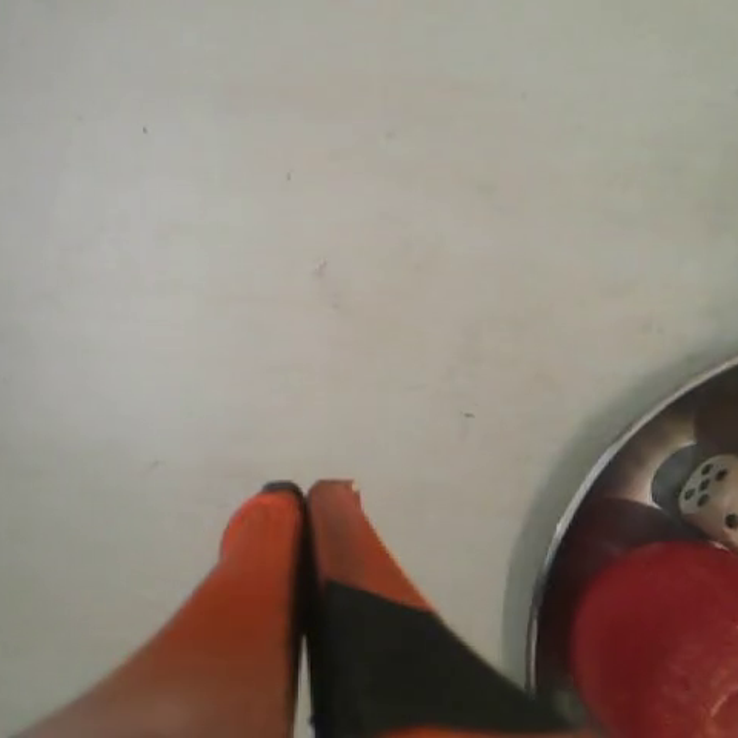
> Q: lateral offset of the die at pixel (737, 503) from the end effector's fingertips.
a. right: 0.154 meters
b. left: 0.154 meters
a. right: 0.154 meters
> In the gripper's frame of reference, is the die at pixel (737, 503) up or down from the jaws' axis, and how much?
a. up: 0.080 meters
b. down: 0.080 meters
b. down: 0.080 meters
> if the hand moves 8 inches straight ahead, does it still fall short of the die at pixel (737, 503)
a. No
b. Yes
a. No
